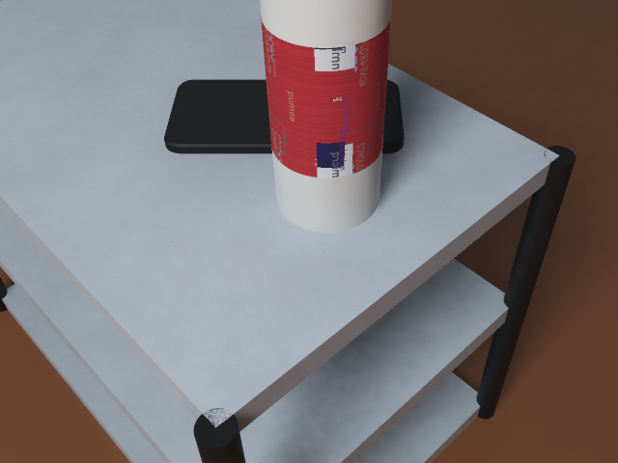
How far away from the viewer does the spot at pixel [536, 326] sit? [centimetres] 70.9 centimetres
Of the spot at pixel [258, 153] and the spot at pixel [487, 310], which sits deeper in the scene? the spot at pixel [487, 310]
How far is the spot at pixel [336, 288] from where the picture was taken? [centimetres] 35.9 centimetres
